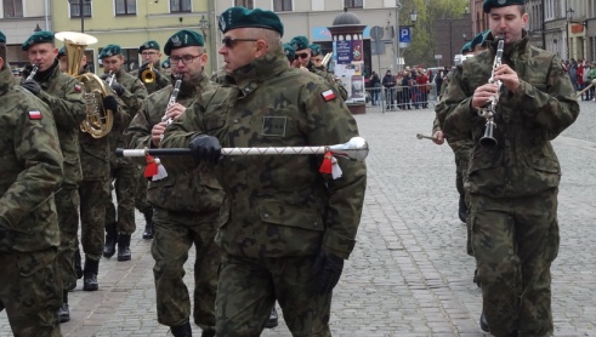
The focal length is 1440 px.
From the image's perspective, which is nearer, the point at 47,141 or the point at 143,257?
the point at 47,141

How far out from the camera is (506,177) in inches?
295

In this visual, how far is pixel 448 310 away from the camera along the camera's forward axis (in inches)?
399

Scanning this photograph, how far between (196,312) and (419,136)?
616 centimetres

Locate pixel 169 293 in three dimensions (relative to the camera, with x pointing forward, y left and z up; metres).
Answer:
(8.20, 0.73, -0.71)

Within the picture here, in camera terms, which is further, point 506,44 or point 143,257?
point 143,257

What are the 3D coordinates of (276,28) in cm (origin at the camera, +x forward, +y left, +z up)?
(594, 9, 57)

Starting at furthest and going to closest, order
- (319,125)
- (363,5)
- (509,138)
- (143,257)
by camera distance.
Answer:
(363,5), (143,257), (509,138), (319,125)

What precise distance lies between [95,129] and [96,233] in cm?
84

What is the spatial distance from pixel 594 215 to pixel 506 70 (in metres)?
9.41

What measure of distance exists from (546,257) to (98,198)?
15.5ft

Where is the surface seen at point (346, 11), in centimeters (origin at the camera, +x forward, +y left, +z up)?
(6572, -221, 714)

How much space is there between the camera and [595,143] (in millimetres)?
28812

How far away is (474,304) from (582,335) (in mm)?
1385

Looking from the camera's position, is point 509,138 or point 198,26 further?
point 198,26

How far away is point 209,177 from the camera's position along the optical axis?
8.20 metres

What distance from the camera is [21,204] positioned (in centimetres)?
638

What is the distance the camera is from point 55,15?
67.0 meters

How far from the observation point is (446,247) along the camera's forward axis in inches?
542

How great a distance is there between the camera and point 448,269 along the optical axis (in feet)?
40.2

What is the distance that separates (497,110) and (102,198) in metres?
4.69

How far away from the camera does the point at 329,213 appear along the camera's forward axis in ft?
18.8

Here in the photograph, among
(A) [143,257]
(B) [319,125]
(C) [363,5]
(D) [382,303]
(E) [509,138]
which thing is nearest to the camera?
(B) [319,125]
